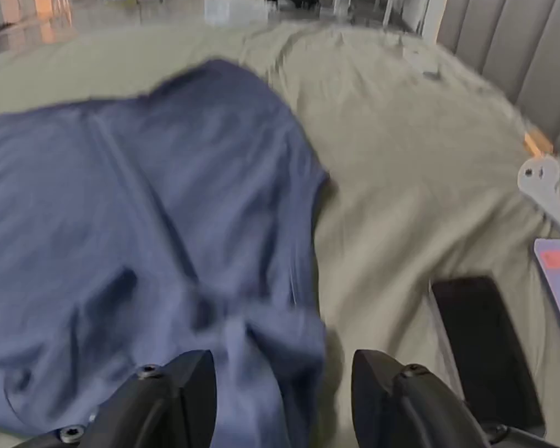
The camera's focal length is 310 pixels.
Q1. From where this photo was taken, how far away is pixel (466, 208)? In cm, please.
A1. 31.8 centimeters

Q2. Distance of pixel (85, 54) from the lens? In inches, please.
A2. 25.4 inches

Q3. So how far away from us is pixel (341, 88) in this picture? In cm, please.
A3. 50.2 centimeters

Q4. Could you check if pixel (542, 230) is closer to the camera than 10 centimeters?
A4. Nope

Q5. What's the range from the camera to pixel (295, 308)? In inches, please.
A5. 8.9 inches

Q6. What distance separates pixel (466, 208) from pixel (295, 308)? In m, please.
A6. 0.236 meters

